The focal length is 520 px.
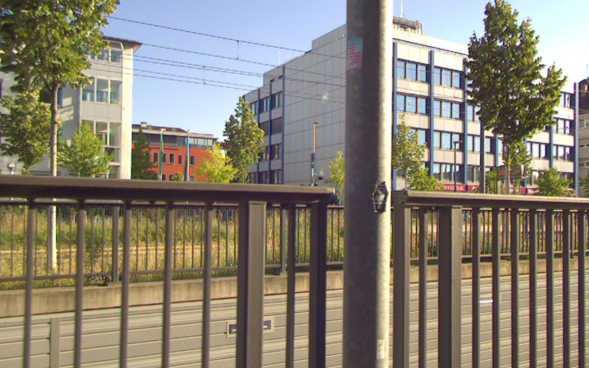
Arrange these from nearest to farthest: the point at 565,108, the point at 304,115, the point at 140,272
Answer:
the point at 140,272 < the point at 304,115 < the point at 565,108

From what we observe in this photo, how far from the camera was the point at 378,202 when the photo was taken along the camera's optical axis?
1889 mm

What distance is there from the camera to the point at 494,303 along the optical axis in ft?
32.9

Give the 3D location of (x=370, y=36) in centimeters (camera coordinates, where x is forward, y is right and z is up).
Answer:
(189, 27, 50)

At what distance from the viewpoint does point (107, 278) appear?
6466mm

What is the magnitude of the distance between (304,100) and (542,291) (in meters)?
48.3

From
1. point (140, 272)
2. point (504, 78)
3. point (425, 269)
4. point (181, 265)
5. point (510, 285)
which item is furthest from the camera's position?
point (504, 78)

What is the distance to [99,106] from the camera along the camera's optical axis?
3775 cm

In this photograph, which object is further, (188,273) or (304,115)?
(304,115)

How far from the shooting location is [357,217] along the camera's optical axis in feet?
6.07

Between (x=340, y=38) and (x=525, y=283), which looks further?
(x=525, y=283)

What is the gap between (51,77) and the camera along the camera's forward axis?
745 cm

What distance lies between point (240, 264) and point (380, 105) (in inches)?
242

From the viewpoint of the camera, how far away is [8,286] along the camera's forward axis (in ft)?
19.1

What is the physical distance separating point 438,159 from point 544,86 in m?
45.6

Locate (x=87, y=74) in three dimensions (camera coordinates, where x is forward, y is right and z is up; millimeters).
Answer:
(7976, -3172, 1608)

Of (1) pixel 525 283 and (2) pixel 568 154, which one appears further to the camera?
(2) pixel 568 154

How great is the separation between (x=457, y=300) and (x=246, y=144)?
1580 cm

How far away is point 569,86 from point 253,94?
4228 cm

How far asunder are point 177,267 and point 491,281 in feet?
20.0

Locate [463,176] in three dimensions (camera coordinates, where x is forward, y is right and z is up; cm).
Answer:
(5851, 1879, 79)

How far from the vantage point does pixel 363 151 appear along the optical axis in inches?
71.9

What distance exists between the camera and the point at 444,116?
57269mm
